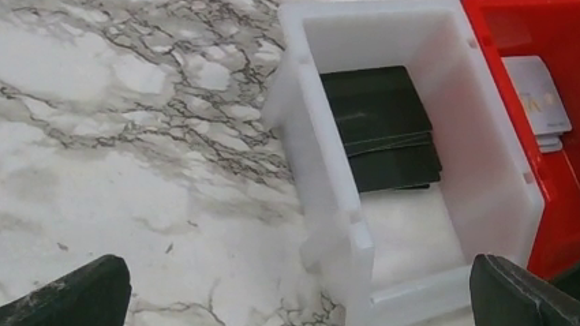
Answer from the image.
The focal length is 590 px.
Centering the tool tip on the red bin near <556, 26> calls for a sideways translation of seventeen centimetres to the right.
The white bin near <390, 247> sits twenty-three centimetres from the gripper's fingertips.
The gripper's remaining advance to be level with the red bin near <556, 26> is twenty-nine centimetres.
